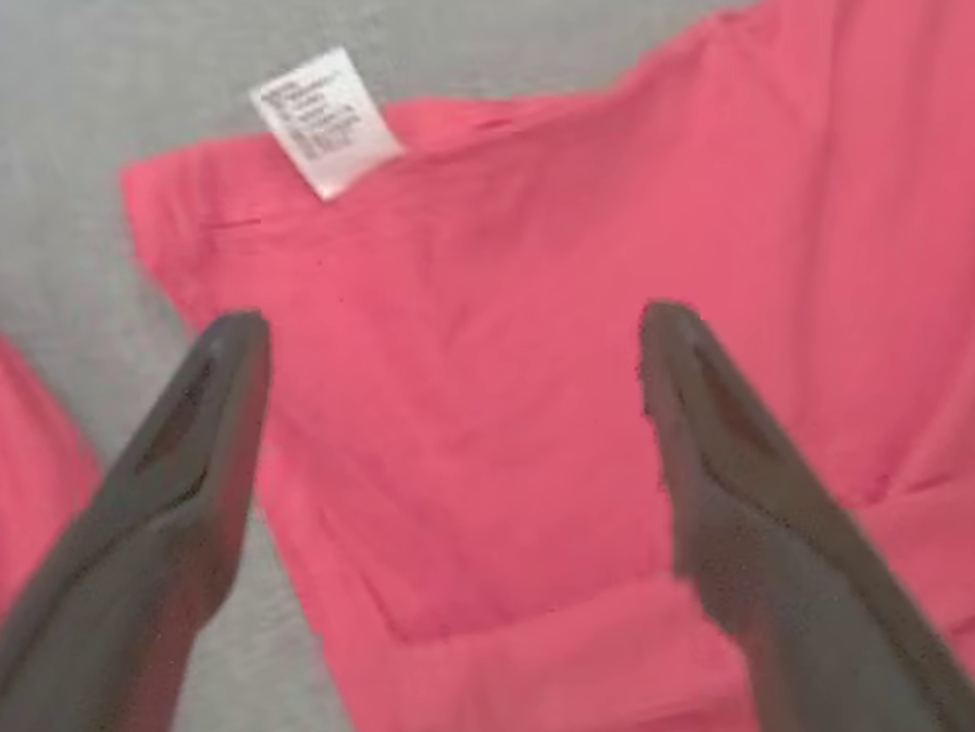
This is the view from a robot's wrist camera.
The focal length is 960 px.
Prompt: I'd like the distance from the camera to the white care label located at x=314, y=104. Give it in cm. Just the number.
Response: 23.3

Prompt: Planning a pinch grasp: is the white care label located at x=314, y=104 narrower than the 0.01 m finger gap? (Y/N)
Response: N

